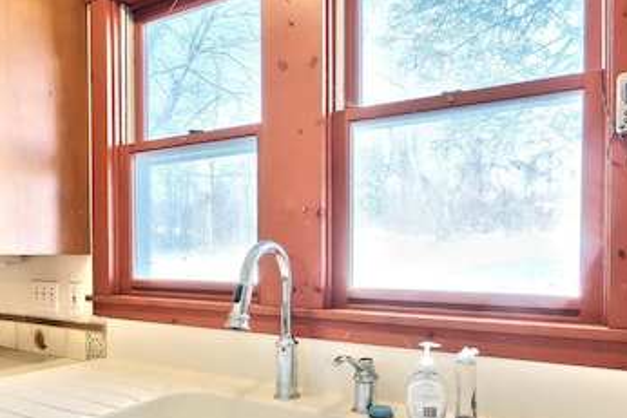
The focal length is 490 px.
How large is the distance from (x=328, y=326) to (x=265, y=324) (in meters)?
0.18

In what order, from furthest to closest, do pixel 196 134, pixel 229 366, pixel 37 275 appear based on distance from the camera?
pixel 37 275, pixel 196 134, pixel 229 366

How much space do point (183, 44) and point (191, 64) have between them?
73mm

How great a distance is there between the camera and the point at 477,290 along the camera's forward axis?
38.9 inches

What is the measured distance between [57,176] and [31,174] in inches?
2.9

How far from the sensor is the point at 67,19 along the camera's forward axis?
160 cm

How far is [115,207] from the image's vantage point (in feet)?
5.14

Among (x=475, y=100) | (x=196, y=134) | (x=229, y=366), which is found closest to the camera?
(x=475, y=100)

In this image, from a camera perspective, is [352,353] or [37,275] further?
[37,275]

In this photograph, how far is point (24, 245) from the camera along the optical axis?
4.69ft

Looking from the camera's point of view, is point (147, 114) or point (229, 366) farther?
point (147, 114)

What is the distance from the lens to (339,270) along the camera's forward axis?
3.77 ft

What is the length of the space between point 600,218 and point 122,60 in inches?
56.3

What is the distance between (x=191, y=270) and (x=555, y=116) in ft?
3.38

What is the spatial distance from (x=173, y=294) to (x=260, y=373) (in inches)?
16.3

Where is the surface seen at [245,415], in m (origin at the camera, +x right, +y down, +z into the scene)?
(-0.15, 0.46, 1.04)

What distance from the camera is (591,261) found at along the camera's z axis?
0.87 m

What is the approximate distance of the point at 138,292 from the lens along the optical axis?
151 cm

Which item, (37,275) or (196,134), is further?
(37,275)

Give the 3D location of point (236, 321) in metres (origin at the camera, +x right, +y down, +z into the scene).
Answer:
(-0.15, 0.22, 0.94)

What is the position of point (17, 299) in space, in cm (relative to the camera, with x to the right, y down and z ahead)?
(-105, 33, 178)

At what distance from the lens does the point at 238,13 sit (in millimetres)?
1447

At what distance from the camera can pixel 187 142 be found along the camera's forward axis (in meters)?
1.46
